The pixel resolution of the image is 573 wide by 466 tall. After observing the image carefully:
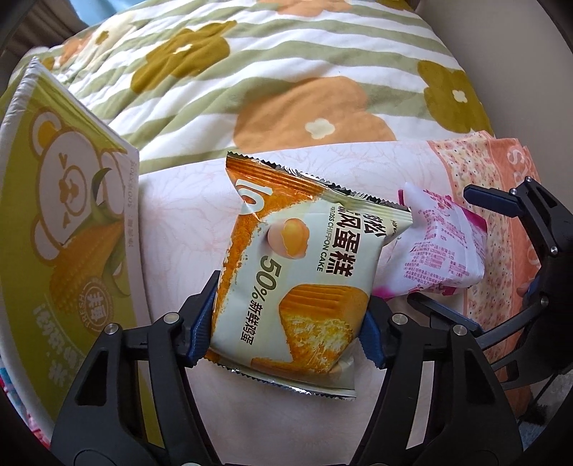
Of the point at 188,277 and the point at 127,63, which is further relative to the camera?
the point at 127,63

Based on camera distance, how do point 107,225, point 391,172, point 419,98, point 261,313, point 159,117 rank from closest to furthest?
point 261,313
point 107,225
point 391,172
point 159,117
point 419,98

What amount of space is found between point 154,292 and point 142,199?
0.072 meters

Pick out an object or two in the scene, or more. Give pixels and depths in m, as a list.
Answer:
- cream cloth (178, 214): 0.139 m
- orange-and-cream chiffon cake packet (297, 272): 0.079 m
- pink packet (447, 251): 0.100 m

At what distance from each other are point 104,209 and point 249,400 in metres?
0.147

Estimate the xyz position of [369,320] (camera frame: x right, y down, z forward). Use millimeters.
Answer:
(33, 39, 76)

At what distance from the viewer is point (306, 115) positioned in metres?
0.331

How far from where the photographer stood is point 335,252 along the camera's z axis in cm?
8.1

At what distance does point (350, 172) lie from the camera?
15.0 centimetres

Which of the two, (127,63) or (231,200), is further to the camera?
(127,63)

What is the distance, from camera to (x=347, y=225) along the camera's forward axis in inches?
3.36

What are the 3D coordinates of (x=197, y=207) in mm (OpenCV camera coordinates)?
(-59, -9, 140)

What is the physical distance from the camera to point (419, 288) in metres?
0.096

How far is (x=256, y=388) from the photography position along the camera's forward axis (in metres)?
0.108

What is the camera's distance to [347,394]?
7.2 cm

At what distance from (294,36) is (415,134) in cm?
33.5

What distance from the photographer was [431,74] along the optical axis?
37.7cm

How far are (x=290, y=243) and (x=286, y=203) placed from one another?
1.8 cm
